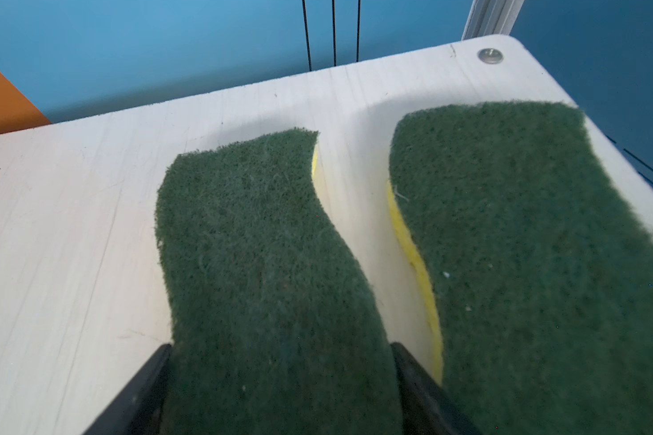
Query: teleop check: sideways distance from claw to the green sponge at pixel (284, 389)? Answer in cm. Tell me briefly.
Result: From here, 0.1 centimeters right.
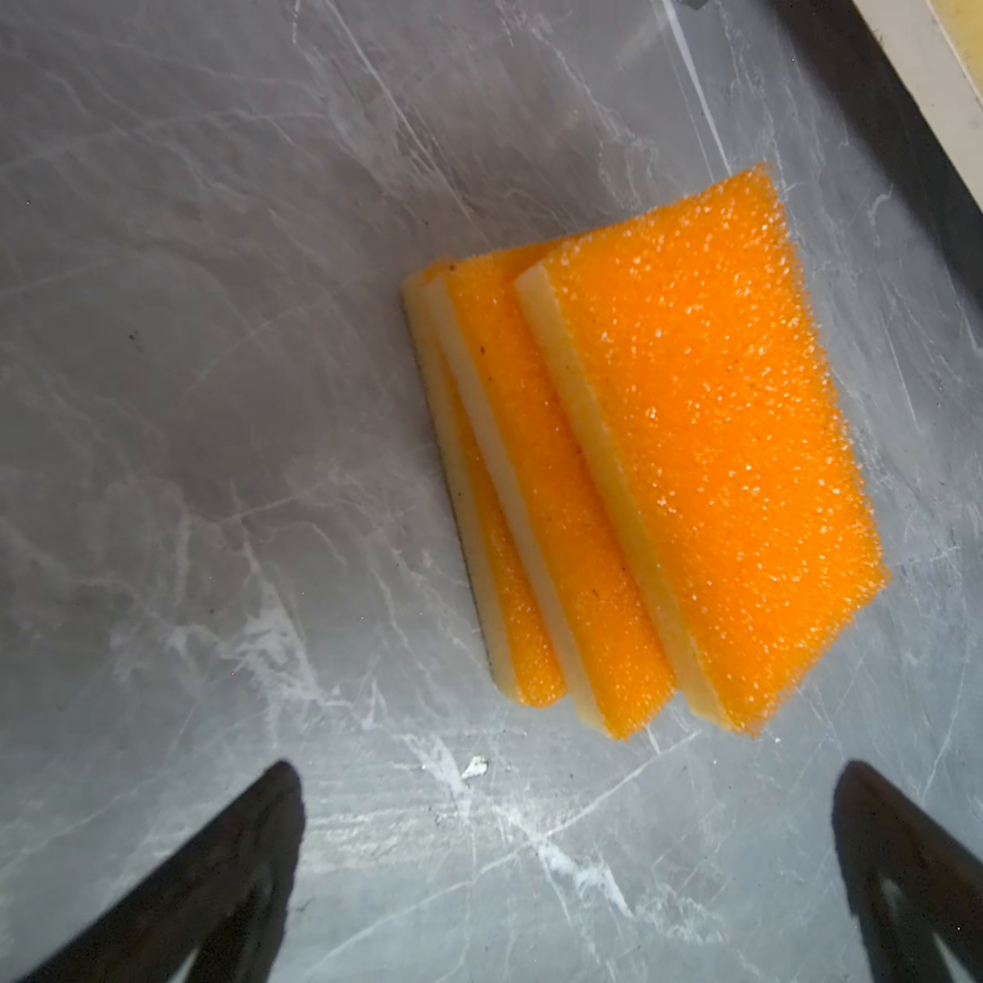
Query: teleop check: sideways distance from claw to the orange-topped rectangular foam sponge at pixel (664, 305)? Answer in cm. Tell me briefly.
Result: From here, 2.2 centimeters right.
